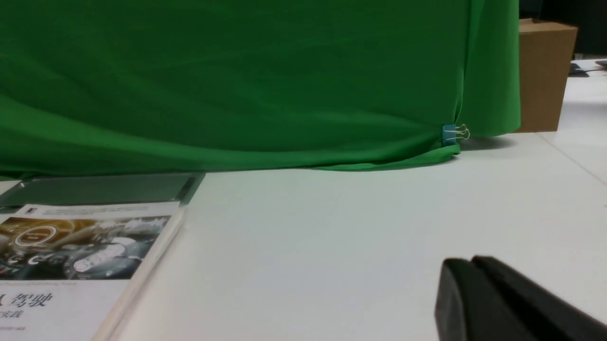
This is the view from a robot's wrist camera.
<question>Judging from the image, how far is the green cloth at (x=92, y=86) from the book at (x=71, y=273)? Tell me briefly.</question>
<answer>Best guess: 342 mm.</answer>
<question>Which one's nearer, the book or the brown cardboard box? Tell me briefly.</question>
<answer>Going with the book.</answer>
